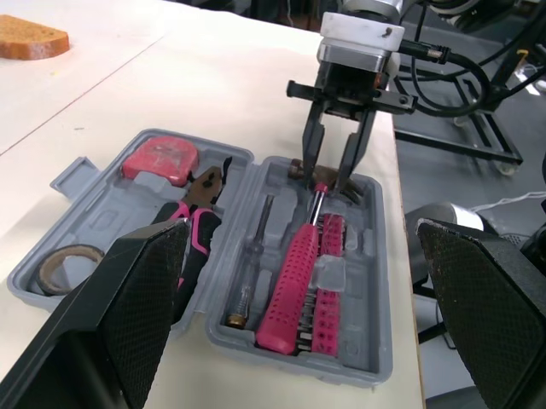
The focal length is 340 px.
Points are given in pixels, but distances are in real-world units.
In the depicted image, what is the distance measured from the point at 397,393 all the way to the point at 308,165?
175 millimetres

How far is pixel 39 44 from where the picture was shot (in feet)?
1.45

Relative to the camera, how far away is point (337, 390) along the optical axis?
0.655 ft

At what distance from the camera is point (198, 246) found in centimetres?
24.9

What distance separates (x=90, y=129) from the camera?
354mm

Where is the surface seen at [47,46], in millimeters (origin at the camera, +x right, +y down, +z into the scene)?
(-301, -208, 448)

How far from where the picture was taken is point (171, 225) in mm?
90

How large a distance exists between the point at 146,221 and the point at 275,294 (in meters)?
0.12

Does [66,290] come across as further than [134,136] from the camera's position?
No

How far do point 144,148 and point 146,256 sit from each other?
26.9 cm

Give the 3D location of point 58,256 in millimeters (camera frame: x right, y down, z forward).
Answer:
(-148, 38, 231)

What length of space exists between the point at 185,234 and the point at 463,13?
13.54 inches

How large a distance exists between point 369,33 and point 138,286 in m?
0.19

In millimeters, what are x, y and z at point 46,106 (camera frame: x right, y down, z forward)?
(-255, -108, 378)

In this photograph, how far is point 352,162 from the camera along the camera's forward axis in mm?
269

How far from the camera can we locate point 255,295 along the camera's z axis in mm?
236

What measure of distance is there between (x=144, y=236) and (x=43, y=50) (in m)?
0.51

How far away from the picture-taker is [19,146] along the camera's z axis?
0.32 metres

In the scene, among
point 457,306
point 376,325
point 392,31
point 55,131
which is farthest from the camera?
point 55,131

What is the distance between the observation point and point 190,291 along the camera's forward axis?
0.740 feet

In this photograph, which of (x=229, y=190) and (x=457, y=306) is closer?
(x=457, y=306)

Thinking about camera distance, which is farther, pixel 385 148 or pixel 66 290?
pixel 385 148

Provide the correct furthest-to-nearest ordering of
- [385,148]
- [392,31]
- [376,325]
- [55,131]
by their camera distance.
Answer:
[385,148] → [55,131] → [376,325] → [392,31]
